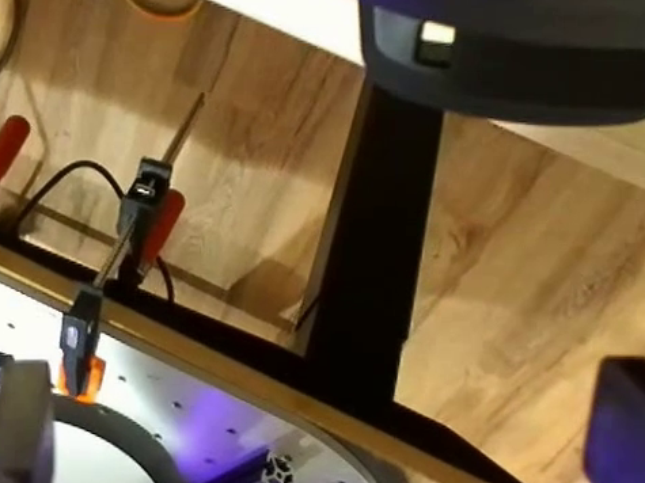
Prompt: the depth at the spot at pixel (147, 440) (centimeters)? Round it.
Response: 66 centimeters

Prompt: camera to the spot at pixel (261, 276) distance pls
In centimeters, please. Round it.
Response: 171 centimeters

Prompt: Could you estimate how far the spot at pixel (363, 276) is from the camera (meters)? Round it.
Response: 0.83 meters

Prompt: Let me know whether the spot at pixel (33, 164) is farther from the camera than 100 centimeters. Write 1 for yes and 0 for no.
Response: 1

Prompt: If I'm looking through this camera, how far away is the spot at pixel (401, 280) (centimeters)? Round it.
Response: 84 centimeters

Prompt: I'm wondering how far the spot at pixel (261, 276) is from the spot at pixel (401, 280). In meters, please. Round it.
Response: 0.88 meters

